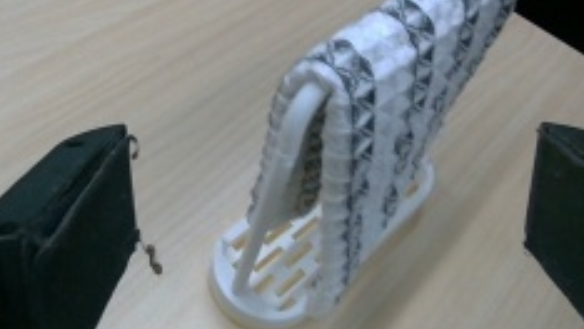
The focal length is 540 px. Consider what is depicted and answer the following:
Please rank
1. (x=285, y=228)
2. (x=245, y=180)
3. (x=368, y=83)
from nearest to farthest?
1. (x=368, y=83)
2. (x=285, y=228)
3. (x=245, y=180)

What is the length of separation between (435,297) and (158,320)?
164 millimetres

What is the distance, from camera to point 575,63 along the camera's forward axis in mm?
487

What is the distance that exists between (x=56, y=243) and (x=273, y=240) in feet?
0.862

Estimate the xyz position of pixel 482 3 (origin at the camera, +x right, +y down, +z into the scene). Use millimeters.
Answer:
(74, -62, 205)

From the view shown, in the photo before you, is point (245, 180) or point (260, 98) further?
point (260, 98)

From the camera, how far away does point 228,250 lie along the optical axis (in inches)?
12.51

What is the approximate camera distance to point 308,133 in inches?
6.83

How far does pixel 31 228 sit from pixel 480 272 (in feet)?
1.086

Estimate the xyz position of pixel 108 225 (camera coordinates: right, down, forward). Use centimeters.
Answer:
(-2.9, 0.9, 8.6)

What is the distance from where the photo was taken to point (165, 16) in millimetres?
437

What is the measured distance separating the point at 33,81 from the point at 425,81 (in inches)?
11.74

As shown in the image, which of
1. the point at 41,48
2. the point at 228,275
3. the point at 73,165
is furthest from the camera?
the point at 41,48

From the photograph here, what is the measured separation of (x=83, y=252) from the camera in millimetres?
78

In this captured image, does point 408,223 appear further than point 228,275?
Yes

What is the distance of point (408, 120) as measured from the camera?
0.203 meters

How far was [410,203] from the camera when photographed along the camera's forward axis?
0.344 m

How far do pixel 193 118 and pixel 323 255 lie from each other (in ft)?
0.664

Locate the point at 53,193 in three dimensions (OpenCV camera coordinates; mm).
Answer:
(-31, 4, 72)

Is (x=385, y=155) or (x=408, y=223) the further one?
(x=408, y=223)

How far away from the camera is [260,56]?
1.408 ft

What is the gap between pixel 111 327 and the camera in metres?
0.298

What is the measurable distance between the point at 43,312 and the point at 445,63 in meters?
0.171
